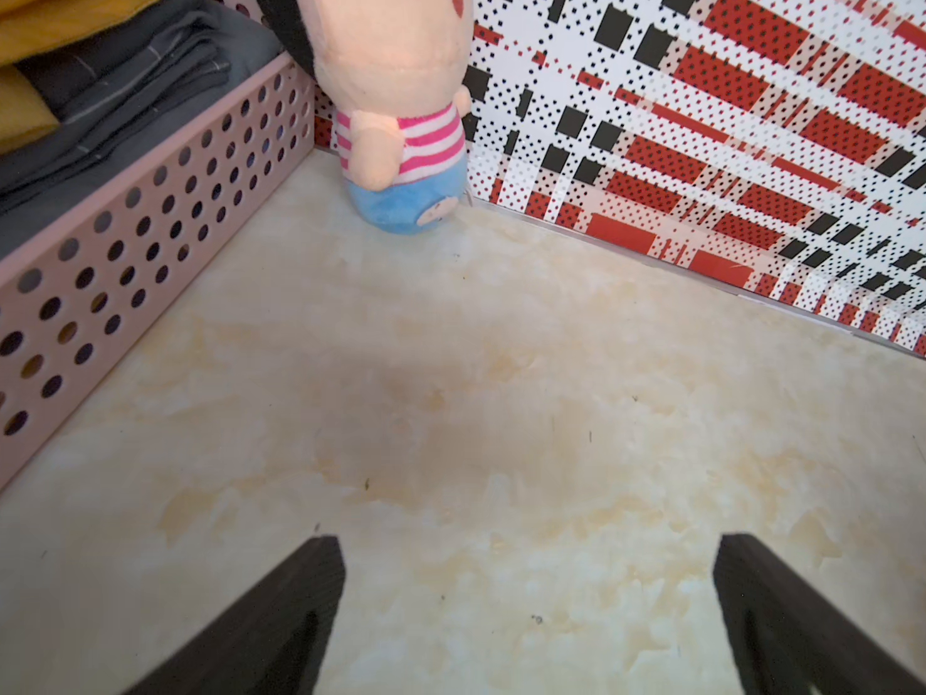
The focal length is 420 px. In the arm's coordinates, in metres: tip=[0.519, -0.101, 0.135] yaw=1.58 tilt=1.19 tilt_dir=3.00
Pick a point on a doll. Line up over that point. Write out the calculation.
Doll: pixel (368, 10)
Spot straight below the gripper: (430, 620)
Gap right in the image ~ -0.079 m
Gap up in the image ~ 0.193 m
Image right, in the arm's axes = (cos(yaw), sin(yaw)) = (cos(1.58), sin(1.58)) = (-0.009, 1.000)
Image up, in the arm's axes = (-sin(yaw), cos(yaw)) = (-1.000, -0.009)
Move = gap right * image right + gap up * image up = -0.079 * (-0.009, 1.000) + 0.193 * (-1.000, -0.009) = (-0.192, -0.081) m
Goal = tip + move = (0.519, -0.101) + (-0.192, -0.081) = (0.327, -0.182) m
Length of the move = sqrt((-0.192)**2 + (-0.081)**2) = 0.208 m
Already lined up (within 0.02 m)? 0.208 >= 0.02, so no
